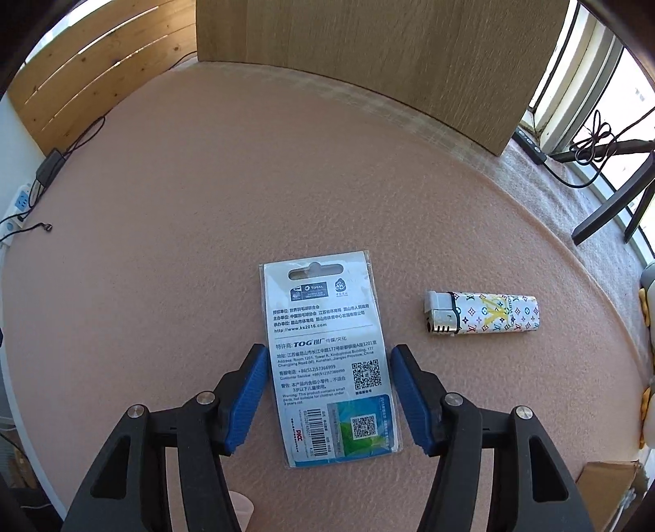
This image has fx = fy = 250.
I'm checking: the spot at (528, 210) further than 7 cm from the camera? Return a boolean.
true
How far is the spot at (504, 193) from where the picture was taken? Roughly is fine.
16 cm.
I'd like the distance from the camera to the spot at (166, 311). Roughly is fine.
About 13 cm from the camera.
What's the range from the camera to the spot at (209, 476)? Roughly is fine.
Approximately 4 cm.
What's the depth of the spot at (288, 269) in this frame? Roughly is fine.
Close to 14 cm.
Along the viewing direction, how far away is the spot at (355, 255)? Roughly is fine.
Roughly 14 cm.
